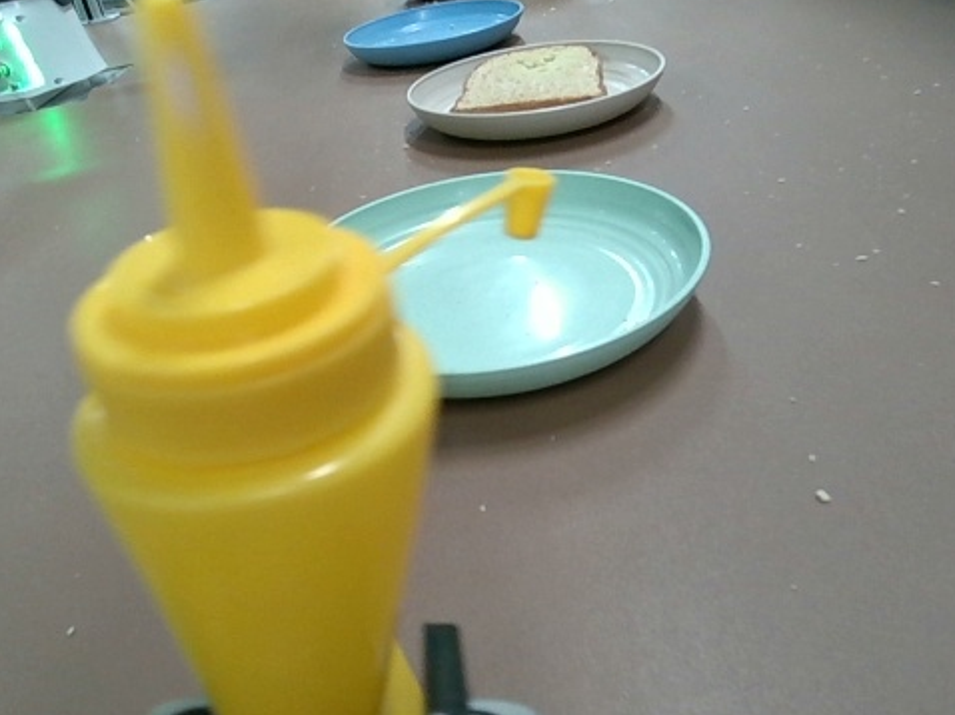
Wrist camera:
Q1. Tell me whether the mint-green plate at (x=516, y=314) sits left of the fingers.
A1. No.

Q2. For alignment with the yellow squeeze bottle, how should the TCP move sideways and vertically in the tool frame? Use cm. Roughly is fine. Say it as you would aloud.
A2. Left: zero centimetres and up: seven centimetres.

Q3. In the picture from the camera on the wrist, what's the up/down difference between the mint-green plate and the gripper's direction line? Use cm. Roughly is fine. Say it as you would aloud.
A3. Up: seven centimetres.

